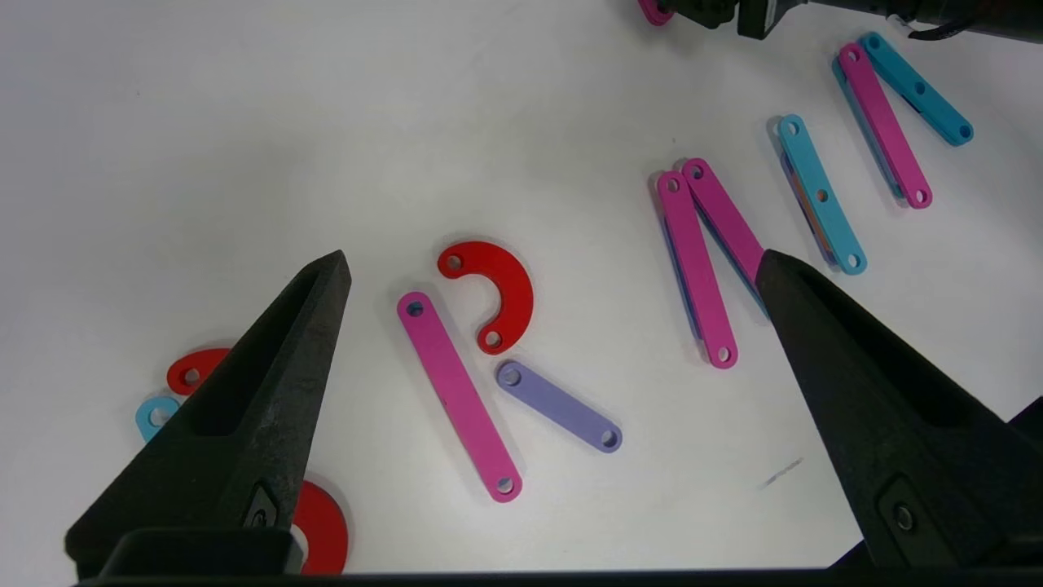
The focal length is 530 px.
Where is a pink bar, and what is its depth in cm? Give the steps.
Location: (440, 359)
Endpoints: (406, 294), (511, 499)
Span in pixels = sqrt((511 - 406)^2 + (499 - 294)^2) = 230 px
Actual span ≈ 13.1 cm
Depth = focal length * actual span / span in pixels = 530 * 13.1 / 230 = 30.2 cm
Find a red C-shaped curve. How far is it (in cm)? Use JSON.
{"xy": [473, 258], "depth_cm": 30.9}
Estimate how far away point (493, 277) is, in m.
0.311
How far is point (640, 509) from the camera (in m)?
0.325
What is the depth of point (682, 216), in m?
0.333
